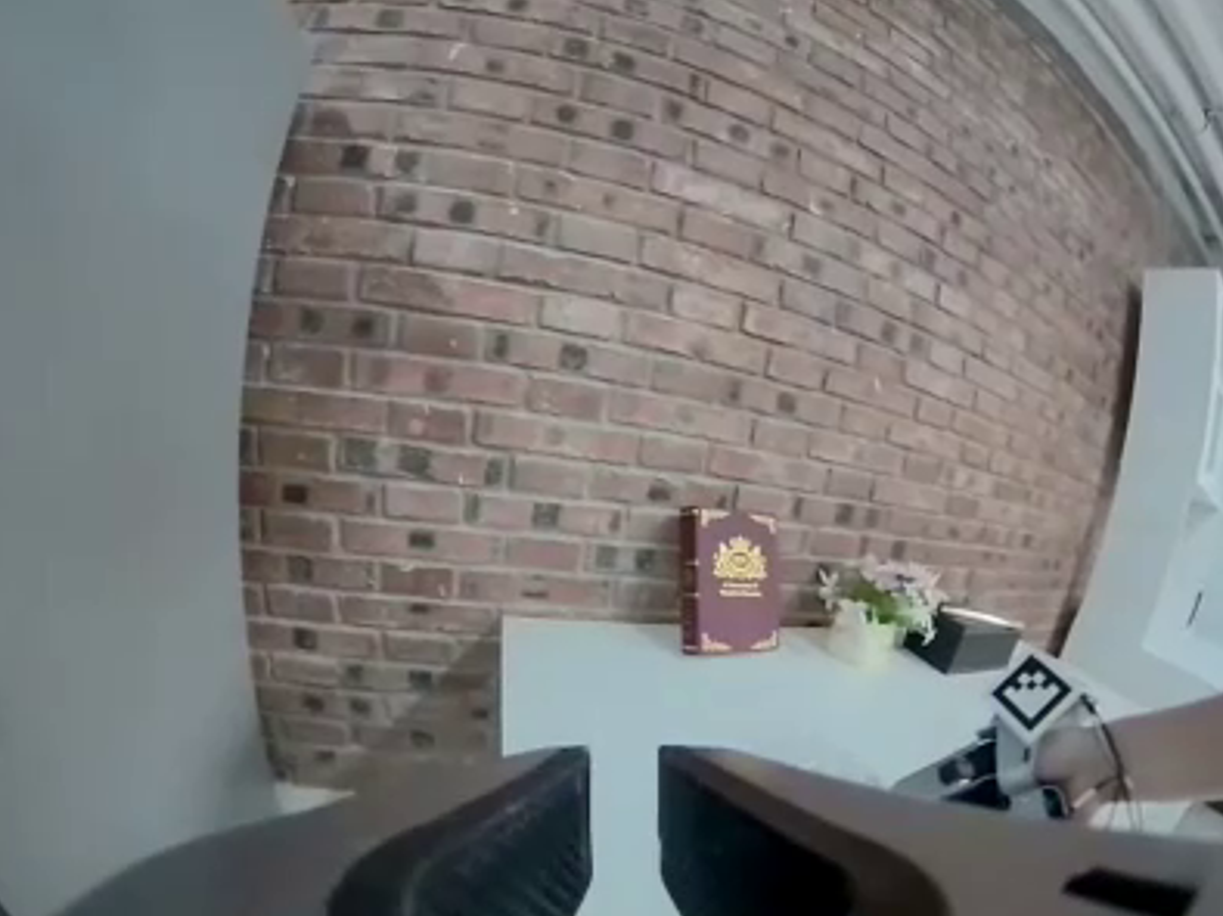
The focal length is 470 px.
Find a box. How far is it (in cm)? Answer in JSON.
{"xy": [731, 607], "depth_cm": 68.7}
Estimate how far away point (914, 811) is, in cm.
6.1
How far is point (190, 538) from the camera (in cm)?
40.4
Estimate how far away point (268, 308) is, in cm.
52.0
